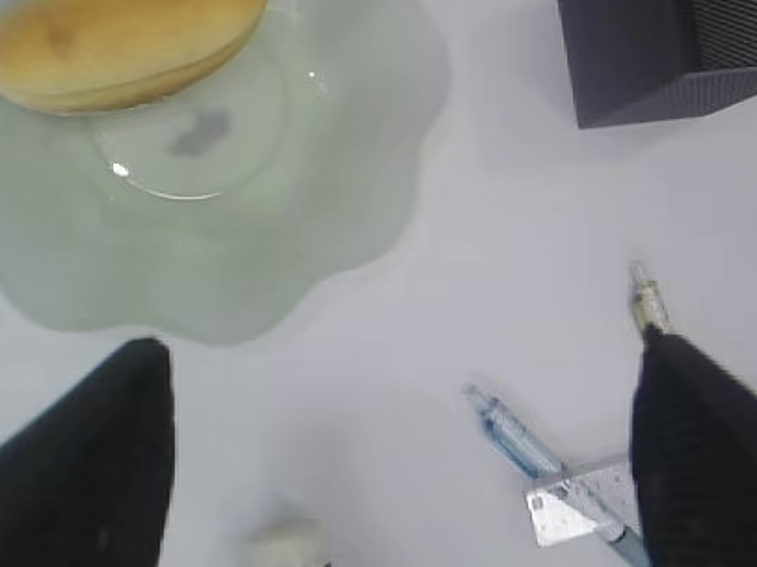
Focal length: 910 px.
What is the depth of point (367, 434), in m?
0.414
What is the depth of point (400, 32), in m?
0.401
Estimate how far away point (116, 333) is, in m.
0.401
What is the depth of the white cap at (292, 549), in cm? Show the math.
Physical size ≈ 3.1 cm
Edges: (247, 565), (323, 539)
Size in pixels = sqrt((323 - 247)^2 + (565 - 539)^2) = 80 px
Distance = focal length * physical size / size in pixels = 910 * 3.1 / 80 = 35.3 cm
